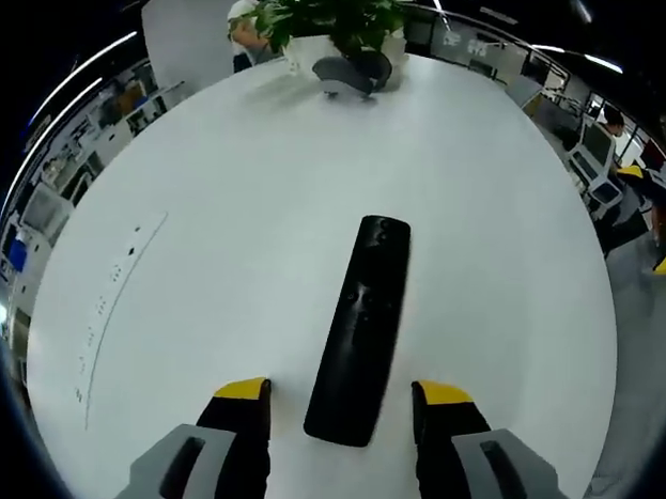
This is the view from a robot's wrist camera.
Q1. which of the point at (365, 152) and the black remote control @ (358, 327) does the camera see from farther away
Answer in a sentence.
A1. The point at (365, 152) is more distant.

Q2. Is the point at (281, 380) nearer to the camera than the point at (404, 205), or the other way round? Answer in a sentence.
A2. The point at (281, 380) sits closer.

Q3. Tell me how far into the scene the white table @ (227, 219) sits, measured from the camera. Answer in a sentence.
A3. I'd estimate 19.8 cm.

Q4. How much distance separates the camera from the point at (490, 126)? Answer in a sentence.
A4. Its depth is about 31.7 cm.

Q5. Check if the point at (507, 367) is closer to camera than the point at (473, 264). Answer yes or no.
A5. yes

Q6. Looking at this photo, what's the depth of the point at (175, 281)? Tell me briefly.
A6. About 16.5 cm.

